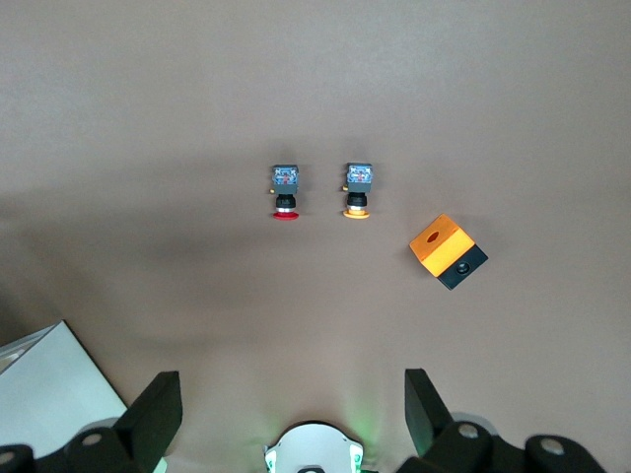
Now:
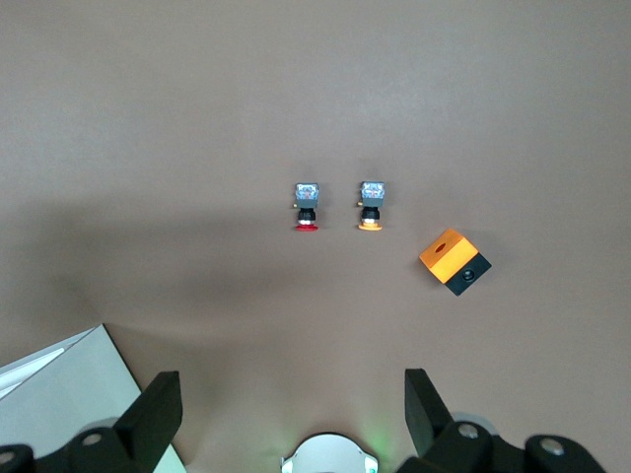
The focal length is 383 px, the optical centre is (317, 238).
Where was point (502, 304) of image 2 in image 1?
[495, 292]
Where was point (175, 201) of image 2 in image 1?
[134, 186]
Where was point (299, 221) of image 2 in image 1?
[277, 208]
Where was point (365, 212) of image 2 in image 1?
[351, 198]
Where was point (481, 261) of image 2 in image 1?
[477, 253]
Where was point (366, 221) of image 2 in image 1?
[352, 208]
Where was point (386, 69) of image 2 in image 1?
[377, 31]
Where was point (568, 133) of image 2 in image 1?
[578, 108]
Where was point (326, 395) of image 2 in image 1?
[310, 386]
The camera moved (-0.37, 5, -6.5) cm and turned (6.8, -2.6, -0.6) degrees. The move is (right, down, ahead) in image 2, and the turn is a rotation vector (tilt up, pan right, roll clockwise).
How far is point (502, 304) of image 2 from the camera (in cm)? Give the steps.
Same point in image 1: (495, 292)
Lens distortion: small
With the camera's turn undone = (495, 292) rotated by (-6.8, 2.6, 0.6) degrees = (521, 343)
Parallax in y = 343 - 304 = 39 px
Pixels from centre = 343 - 238 = 105 px
Depth = (focal length * move down - pixels from centre * move ahead) / parallax = (383 * 5 - 105 * (-6.5)) / 39 = (1915 - (-682.5)) / 39 = 2597.5 / 39 = 66.6 cm
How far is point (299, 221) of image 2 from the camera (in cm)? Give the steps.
Same point in image 1: (277, 208)
Lens distortion: small
With the camera's turn undone = (277, 208) rotated by (-6.8, 2.6, 0.6) degrees = (295, 253)
Parallax in y = 253 - 221 = 32 px
Pixels from centre = 253 - 238 = 15 px
Depth = (focal length * move down - pixels from centre * move ahead) / parallax = (383 * 5 - 15 * (-6.5)) / 32 = (1915 - (-97.5)) / 32 = 2012.5 / 32 = 62.9 cm
